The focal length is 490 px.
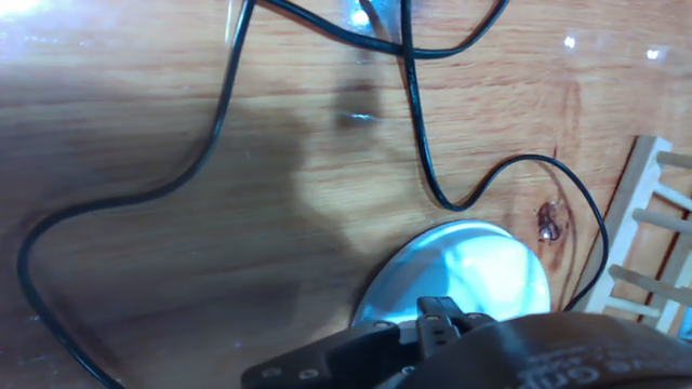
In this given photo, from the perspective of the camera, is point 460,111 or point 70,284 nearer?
point 70,284

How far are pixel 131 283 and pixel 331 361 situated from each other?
0.124 m

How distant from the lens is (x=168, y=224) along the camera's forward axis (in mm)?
205

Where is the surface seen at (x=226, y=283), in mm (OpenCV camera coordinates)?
(-58, 40, 225)

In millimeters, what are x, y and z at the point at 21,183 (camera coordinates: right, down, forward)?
(-119, -5, 175)

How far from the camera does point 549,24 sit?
0.940ft

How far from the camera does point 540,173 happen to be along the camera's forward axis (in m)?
0.316

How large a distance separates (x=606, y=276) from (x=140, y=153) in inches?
12.70

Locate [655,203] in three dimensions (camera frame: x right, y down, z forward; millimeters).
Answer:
(240, 6, 389)

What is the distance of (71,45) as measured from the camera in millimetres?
173

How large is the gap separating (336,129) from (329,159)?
0.015 metres

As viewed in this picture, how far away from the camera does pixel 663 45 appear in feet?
1.146

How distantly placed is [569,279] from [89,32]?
33.6 centimetres

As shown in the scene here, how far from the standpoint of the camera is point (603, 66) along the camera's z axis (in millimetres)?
321

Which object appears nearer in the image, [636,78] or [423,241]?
[423,241]

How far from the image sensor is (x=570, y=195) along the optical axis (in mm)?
337

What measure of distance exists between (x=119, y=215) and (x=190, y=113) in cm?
4.9

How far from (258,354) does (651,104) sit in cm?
32.4

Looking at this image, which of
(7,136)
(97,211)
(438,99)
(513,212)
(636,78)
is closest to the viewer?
(7,136)

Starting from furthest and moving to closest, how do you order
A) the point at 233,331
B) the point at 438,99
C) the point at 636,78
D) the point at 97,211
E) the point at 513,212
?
the point at 636,78
the point at 513,212
the point at 438,99
the point at 233,331
the point at 97,211

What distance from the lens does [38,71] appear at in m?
0.170

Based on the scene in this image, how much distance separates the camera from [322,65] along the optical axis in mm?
222

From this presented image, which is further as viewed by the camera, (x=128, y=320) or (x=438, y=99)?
(x=438, y=99)
